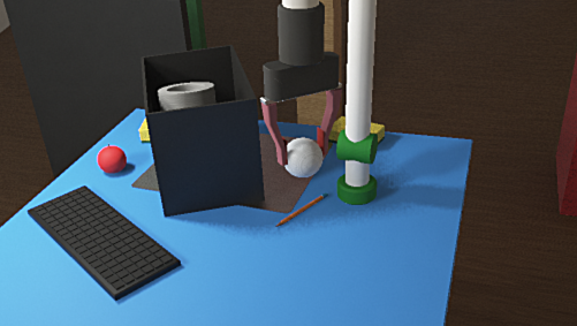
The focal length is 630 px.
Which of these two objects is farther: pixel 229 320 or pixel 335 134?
pixel 335 134

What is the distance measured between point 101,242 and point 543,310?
1645 millimetres

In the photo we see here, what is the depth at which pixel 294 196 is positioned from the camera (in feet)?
4.134

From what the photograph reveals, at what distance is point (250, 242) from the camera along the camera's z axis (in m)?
1.138

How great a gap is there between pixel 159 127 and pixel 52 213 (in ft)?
0.982

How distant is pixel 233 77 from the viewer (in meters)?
1.427

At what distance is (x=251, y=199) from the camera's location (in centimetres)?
124.3

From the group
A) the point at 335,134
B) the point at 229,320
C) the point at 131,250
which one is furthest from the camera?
the point at 335,134

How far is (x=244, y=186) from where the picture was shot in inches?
48.20

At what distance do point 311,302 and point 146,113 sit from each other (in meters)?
0.437

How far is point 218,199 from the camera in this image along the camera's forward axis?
1.226 m

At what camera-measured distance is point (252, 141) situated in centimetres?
118.1

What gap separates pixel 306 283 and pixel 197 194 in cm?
30.4

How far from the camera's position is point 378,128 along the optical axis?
1424 mm

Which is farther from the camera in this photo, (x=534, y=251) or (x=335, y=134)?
(x=534, y=251)

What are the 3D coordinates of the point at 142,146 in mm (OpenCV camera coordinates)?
(-344, -38, 1478)

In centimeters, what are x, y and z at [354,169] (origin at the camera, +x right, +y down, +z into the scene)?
(12.3, 1.3, 120.0)

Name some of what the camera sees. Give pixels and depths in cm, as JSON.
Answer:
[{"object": "keyboard", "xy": [104, 242], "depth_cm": 113.0}, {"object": "ball", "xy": [303, 157], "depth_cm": 87.7}]
